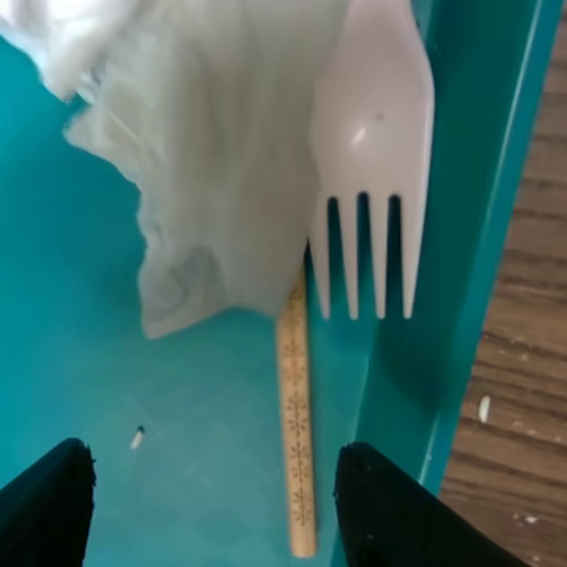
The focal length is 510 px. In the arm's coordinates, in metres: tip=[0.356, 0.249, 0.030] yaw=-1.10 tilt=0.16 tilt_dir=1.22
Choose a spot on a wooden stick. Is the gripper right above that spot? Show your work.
Wooden stick: pixel (296, 411)
Spot straight below the gripper: (227, 386)
Error right in the picture: about 0.018 m
Error up in the picture: about -0.005 m
Picture right, in the arm's axes = (cos(yaw), sin(yaw)) = (cos(-1.10), sin(-1.10)) = (0.454, -0.891)
Picture up, in the arm's axes = (-sin(yaw), cos(yaw)) = (0.891, 0.454)
Move = error right * picture right + error up * picture up = 0.018 * (0.454, -0.891) + (-0.005) * (0.891, 0.454) = (0.004, -0.018) m
Goal = tip + move = (0.356, 0.249) + (0.004, -0.018) = (0.360, 0.231) m
Distance to move = sqrt(0.004^2 + (-0.018)^2) = 0.018 m
Lined up (within 0.02 m)? 0.018 < 0.02, so yes
